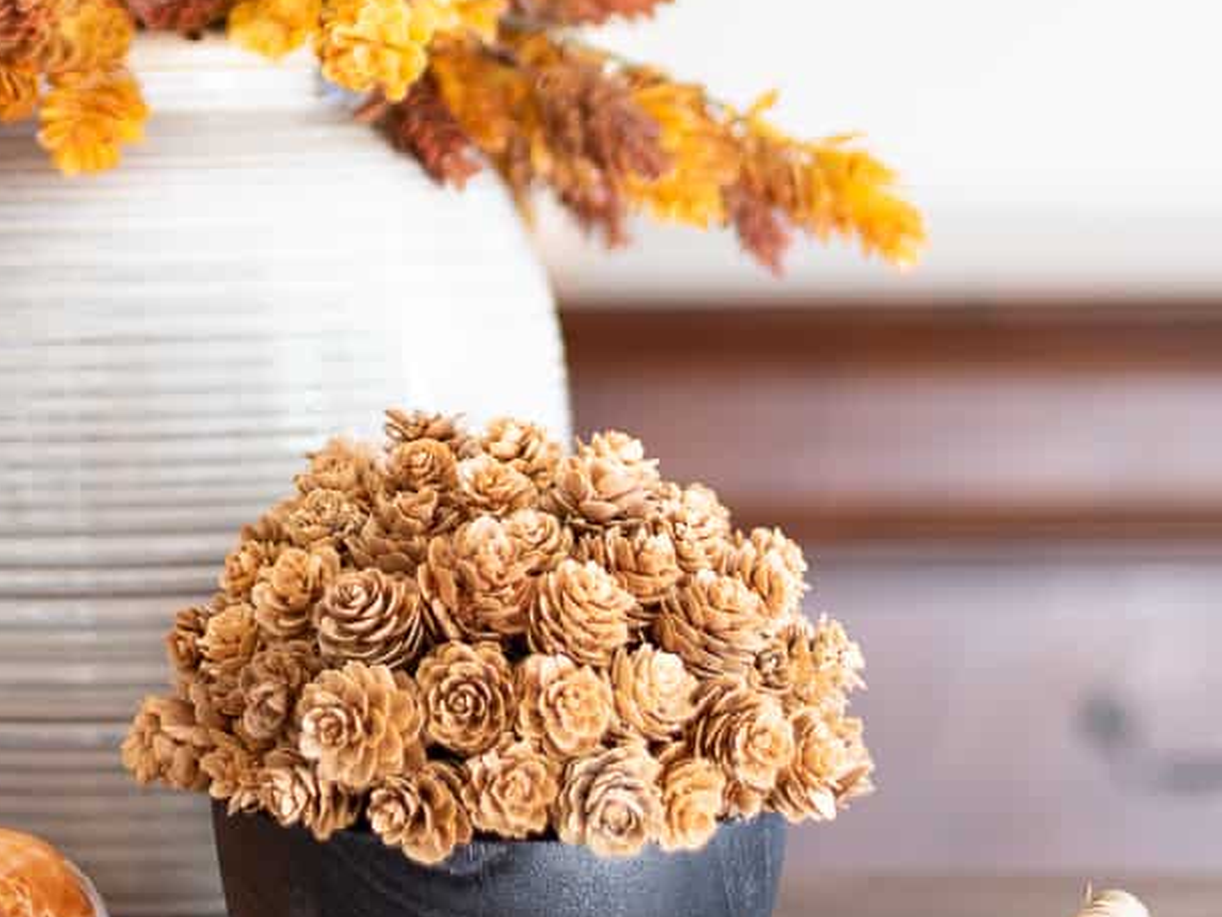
Tell me the distance between the camera and the spot at (455, 714).
(A) 79.8 cm
(B) 152.3 cm
=> (A)
What's the distance to the dark bowl rim at pixel (493, 841) from the camera position?
(A) 79.5 cm
(B) 145.5 cm
(C) 43.4 cm
(D) 266.3 cm
=> (A)
Is the gap between the camera and the spot at (195, 218) smaller than 40 cm?
(A) No
(B) Yes
=> (A)
What's the camera depth reading for the spot at (756, 887)?
(A) 168.8 cm
(B) 83.8 cm
=> (B)
Check whether the distance from the camera to the spot at (119, 867) is below 52 cm.
(A) Yes
(B) No
=> (B)
What distance separates the spot at (195, 218) from the dark bowl rim at pixel (493, 841)?
(A) 26.0 cm
(B) 46.1 cm
=> (A)
